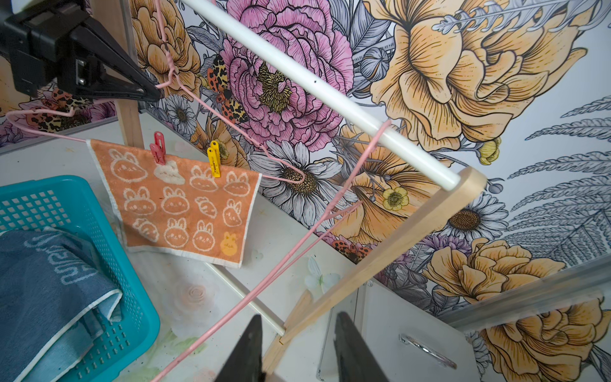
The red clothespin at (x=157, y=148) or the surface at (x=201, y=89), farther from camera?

The farther one is the surface at (x=201, y=89).

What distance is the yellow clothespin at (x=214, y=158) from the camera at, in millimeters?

Close to 332 mm.

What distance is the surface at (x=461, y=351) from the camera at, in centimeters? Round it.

Somewhere near 42 cm.

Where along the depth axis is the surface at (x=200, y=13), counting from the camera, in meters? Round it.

0.19 m from the camera.

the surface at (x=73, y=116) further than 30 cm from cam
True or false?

True

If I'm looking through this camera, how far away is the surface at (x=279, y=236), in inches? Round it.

I'd say 25 in.

